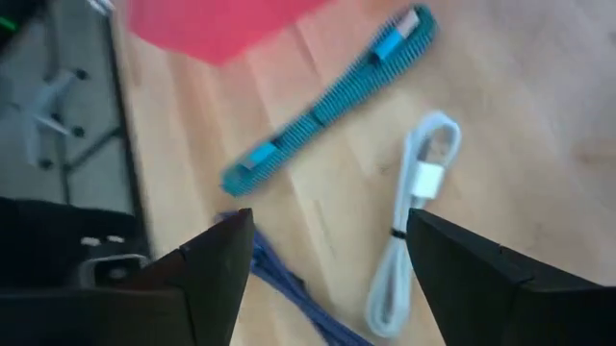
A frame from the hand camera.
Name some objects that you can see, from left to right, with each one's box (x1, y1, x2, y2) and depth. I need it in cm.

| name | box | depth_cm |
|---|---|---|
| red plastic object | [129, 0, 327, 63] | 21.7 |
| teal braided cable | [221, 5, 438, 196] | 18.1 |
| dark blue cable | [250, 230, 372, 346] | 20.1 |
| white usb cable | [365, 111, 461, 338] | 16.2 |

